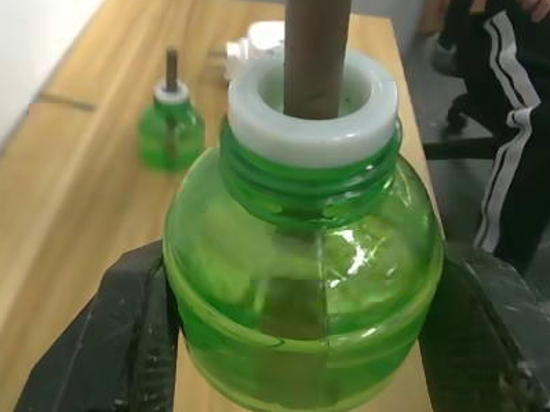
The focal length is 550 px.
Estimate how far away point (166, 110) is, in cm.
32.5
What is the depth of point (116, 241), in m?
0.311
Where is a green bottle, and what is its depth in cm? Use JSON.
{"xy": [302, 237], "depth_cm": 7.0}
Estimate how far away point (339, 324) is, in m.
0.072
